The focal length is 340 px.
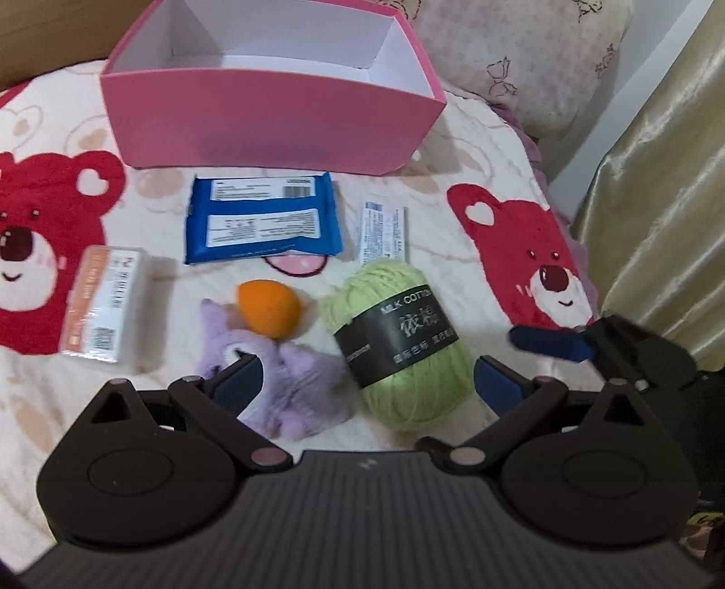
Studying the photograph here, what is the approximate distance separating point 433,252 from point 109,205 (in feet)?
1.043

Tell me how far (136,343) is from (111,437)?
0.625 ft

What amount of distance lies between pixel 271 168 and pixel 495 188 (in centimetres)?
27.6

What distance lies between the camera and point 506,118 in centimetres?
49.3

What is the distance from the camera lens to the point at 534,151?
46.4 cm

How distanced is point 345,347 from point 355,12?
1.285 feet

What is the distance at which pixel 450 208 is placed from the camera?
14.36 inches

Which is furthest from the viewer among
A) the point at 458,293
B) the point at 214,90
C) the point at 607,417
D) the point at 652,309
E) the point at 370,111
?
the point at 652,309

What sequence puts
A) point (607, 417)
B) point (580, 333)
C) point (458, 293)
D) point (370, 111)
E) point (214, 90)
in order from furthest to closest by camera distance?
1. point (458, 293)
2. point (370, 111)
3. point (214, 90)
4. point (580, 333)
5. point (607, 417)

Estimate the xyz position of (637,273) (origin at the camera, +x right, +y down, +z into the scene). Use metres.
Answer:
(0.610, -0.015, 0.579)

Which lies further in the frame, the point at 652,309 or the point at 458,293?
the point at 652,309

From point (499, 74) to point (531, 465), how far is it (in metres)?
0.571

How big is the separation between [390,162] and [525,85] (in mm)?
354

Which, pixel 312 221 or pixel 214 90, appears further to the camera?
pixel 312 221

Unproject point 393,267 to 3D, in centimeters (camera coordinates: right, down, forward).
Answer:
(1.8, -0.9, 23.1)

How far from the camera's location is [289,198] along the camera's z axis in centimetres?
28.4

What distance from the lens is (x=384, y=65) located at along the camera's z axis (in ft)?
1.213

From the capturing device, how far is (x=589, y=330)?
177 millimetres

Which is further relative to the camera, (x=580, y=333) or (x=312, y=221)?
(x=312, y=221)

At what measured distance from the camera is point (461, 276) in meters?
0.329

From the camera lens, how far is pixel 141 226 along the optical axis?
0.244 m

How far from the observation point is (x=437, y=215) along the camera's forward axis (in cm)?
35.3

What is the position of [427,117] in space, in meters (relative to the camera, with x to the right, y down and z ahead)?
(0.055, -0.146, 0.275)
